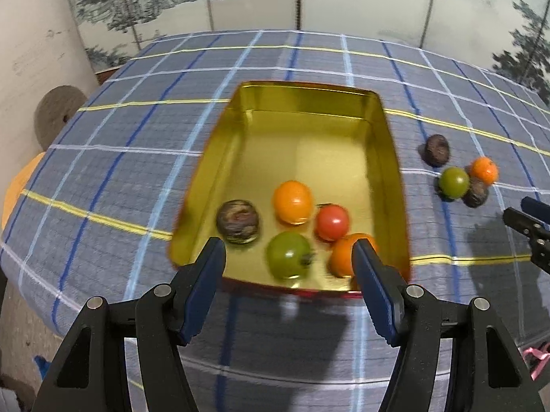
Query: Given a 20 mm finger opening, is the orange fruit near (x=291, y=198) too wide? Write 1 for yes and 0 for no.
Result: 1
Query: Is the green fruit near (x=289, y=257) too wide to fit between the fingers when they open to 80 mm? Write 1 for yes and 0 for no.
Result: 0
